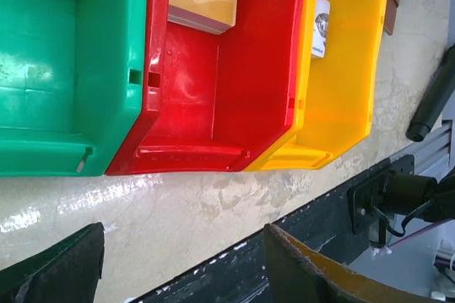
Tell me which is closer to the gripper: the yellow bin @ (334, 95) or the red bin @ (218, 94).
red bin
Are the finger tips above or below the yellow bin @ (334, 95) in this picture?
below
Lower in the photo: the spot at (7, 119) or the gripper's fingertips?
the gripper's fingertips
